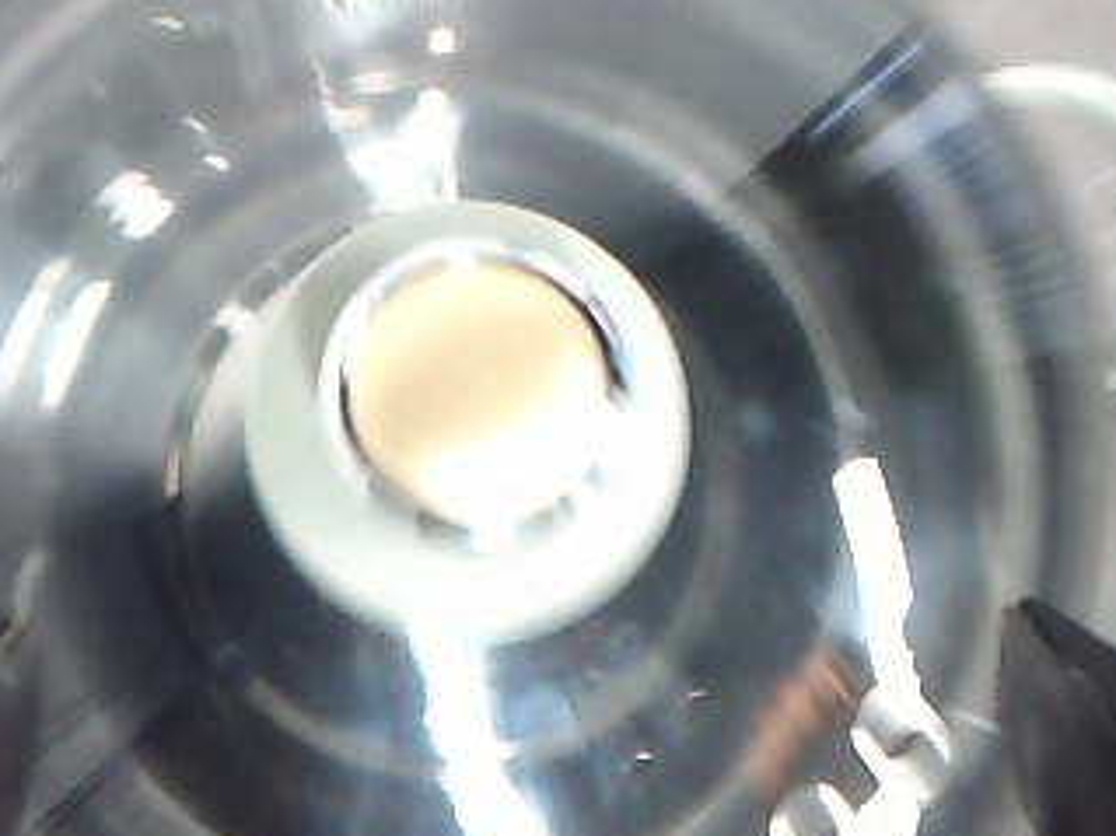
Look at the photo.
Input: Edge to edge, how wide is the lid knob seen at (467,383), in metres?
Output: 0.04 m
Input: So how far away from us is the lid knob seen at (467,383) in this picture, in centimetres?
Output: 23 cm
